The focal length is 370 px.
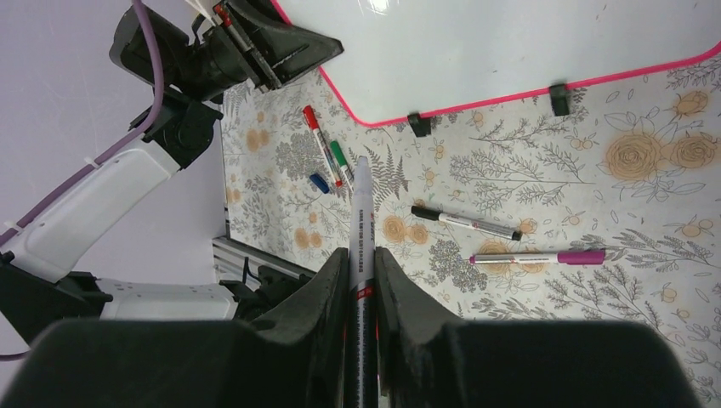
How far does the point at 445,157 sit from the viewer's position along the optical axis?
0.453 metres

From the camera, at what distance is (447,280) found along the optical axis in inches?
19.00

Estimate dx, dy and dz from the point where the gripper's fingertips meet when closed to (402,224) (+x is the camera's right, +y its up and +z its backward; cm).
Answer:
(5.5, -0.5, -36.5)

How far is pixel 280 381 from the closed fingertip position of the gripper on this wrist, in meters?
0.104

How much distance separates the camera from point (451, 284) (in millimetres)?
478

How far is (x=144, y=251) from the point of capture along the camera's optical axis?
80.1 cm

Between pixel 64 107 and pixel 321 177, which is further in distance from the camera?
pixel 64 107

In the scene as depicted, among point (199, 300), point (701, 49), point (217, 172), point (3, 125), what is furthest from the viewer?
point (217, 172)

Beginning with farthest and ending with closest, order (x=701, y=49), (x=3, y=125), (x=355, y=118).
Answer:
1. (x=3, y=125)
2. (x=355, y=118)
3. (x=701, y=49)

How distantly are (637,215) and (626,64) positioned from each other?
13.5cm

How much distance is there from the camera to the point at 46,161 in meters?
0.652

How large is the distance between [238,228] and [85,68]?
41.2cm

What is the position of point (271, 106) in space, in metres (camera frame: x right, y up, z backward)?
(-0.167, 0.184, -0.663)

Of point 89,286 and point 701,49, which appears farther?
point 89,286

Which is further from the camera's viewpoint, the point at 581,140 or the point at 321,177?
the point at 321,177

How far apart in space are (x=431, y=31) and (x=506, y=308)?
1.043 feet

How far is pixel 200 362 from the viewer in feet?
0.104

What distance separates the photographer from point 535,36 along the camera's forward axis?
1.050 ft

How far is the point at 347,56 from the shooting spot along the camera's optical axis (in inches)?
15.94

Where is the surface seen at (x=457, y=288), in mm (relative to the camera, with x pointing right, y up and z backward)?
(121, -104, -476)

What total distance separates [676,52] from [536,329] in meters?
0.383

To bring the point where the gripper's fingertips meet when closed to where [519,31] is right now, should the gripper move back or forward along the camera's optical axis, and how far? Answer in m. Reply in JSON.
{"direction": "forward", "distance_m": 0.170}

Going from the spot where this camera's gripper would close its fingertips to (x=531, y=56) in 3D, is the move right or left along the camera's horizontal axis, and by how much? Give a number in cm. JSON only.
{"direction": "right", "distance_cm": 15.5}

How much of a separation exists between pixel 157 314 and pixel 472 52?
1.633 feet

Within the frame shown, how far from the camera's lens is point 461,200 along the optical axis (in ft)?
1.472

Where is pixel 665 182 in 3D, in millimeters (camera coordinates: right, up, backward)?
(263, 23, -317)

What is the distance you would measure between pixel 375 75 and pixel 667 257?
33.8 cm
